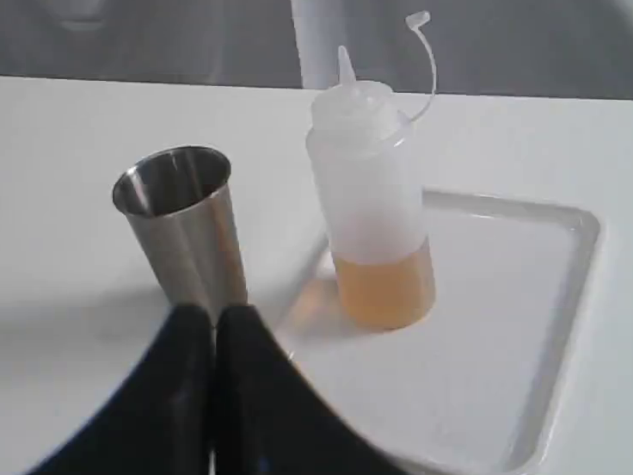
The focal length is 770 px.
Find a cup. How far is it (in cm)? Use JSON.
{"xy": [187, 229], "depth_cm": 54.3}
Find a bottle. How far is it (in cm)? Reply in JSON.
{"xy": [372, 200], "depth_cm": 48.7}
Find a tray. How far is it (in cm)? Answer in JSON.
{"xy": [514, 355], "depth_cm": 52.9}
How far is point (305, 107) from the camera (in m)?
0.896
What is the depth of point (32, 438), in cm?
55.4
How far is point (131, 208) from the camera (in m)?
0.586
